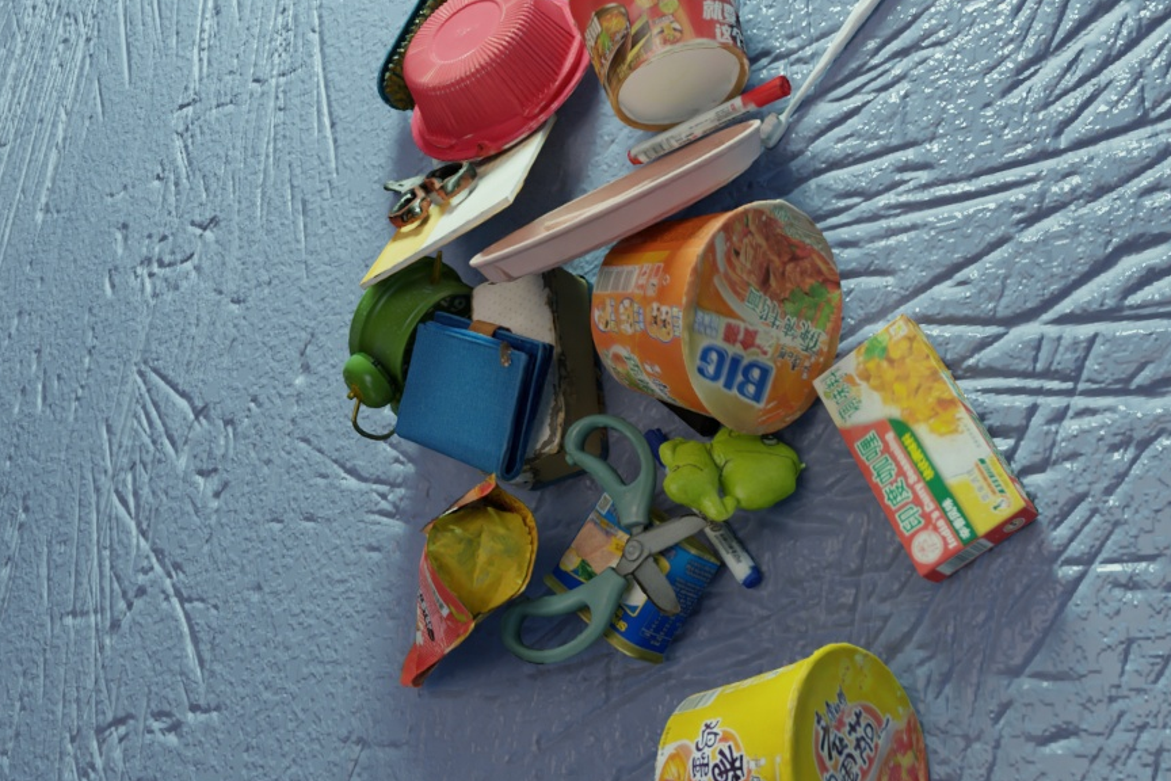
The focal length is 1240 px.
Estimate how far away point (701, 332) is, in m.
0.779
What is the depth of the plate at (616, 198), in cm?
88.9
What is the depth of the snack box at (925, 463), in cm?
77.6
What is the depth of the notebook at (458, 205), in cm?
102.0
